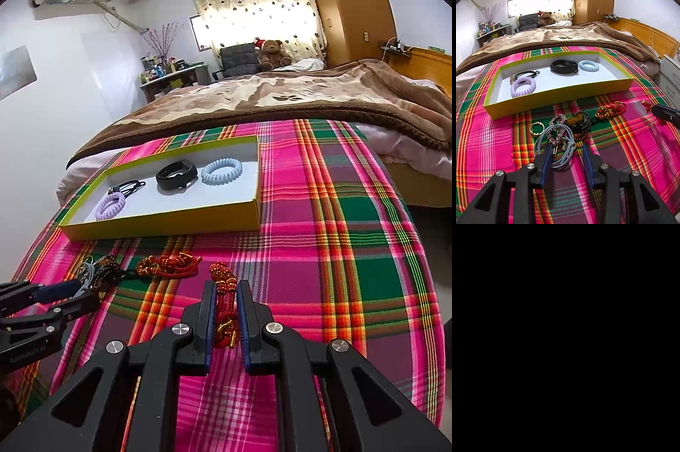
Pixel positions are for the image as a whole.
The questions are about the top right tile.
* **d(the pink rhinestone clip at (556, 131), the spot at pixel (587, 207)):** 10.2 centimeters
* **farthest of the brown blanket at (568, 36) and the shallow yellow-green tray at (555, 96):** the brown blanket
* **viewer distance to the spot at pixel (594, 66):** 26.2 centimeters
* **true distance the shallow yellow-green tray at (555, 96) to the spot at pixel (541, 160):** 9.7 centimeters
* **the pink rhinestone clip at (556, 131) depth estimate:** 13.3 centimeters
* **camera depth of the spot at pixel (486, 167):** 9.8 centimeters
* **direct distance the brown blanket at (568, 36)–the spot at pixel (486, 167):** 108.0 centimeters
